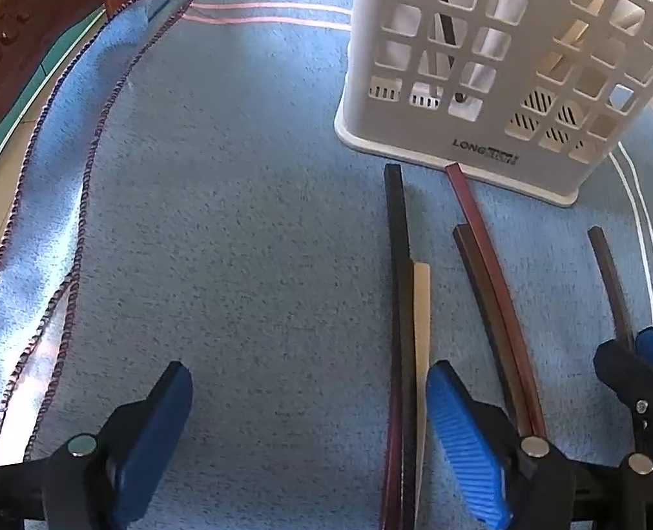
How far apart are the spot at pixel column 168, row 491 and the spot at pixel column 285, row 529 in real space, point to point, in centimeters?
About 4.1 centimeters.
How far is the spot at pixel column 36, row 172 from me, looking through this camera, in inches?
6.0 inches or so.
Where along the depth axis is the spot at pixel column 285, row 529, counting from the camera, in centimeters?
Estimated at 11.0 centimeters.
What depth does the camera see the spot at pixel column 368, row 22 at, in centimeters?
13.1 centimeters, roughly.
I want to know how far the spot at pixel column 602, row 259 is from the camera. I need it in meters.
The spot at pixel column 602, row 259 sits about 0.171 meters away.
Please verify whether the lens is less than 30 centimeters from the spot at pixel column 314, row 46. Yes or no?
Yes.
